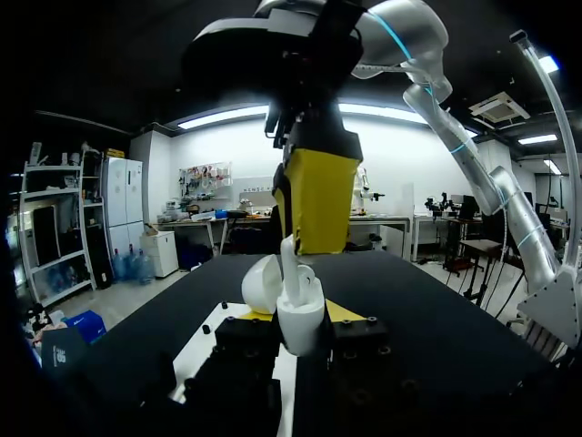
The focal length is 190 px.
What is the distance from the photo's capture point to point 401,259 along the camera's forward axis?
600 mm

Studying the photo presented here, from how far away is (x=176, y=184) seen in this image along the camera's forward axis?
310.4 centimetres

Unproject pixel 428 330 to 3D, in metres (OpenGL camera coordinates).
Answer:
(0.200, -0.162, -0.230)

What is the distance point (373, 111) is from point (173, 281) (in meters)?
3.89

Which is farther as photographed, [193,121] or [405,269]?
[193,121]

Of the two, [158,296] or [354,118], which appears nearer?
[158,296]

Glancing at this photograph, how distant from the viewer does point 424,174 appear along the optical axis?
2.96 meters

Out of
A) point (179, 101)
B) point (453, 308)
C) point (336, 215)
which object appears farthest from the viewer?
point (179, 101)

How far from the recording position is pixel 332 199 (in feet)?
0.23

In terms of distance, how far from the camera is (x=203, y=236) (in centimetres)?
296.1

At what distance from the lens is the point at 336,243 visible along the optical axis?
2.91 inches

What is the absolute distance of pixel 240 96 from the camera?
2471 millimetres

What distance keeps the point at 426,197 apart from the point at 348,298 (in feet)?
11.38

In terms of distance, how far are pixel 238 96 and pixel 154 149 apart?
187.7 centimetres

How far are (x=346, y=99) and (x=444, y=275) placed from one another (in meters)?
2.93

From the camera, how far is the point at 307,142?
0.202ft

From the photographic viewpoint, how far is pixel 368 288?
412 millimetres

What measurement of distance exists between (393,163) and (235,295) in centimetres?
336.8

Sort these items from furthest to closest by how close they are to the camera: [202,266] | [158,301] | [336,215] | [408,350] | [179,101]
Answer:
1. [179,101]
2. [202,266]
3. [158,301]
4. [408,350]
5. [336,215]

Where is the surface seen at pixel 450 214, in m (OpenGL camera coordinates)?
(2.420, 0.245, -2.499)

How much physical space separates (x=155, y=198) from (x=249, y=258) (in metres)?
3.31

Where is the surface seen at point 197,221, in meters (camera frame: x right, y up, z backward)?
(-1.581, 0.112, -2.544)

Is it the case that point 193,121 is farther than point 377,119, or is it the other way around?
point 377,119
